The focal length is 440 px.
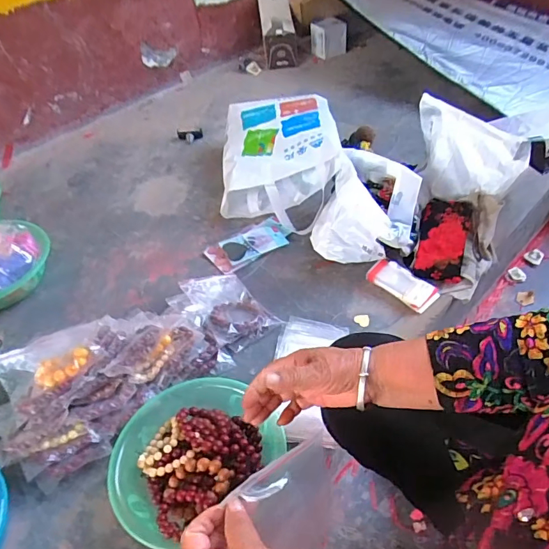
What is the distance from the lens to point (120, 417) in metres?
0.703

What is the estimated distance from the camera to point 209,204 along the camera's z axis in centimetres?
113.0

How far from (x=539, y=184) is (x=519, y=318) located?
0.784m

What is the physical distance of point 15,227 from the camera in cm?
99.1

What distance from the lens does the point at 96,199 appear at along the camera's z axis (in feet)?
3.857

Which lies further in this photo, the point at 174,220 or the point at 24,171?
the point at 24,171

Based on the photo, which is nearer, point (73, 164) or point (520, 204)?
point (520, 204)

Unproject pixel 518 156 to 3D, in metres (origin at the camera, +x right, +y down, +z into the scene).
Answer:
(0.486, -0.232, 0.843)

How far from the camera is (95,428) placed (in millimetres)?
684

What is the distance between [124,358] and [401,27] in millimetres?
1303

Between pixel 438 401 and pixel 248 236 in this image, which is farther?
pixel 248 236

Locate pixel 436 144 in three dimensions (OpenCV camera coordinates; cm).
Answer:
(34.2, -26.8, 90.8)

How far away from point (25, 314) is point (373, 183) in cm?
77.5

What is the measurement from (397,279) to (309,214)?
0.309m

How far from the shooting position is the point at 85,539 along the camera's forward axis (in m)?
0.622

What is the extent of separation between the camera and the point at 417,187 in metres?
0.860

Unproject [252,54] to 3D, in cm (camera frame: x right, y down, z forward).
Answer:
(-6.7, -78.5, 167.7)

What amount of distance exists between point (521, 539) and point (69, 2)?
5.105 ft

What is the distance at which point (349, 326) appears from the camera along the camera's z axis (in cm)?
82.0

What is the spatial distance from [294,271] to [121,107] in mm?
916

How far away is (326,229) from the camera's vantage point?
93.1cm

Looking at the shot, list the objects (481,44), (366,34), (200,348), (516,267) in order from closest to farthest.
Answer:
1. (200,348)
2. (516,267)
3. (481,44)
4. (366,34)

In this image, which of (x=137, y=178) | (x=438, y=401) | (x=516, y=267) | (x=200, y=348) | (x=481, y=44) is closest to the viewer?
(x=438, y=401)
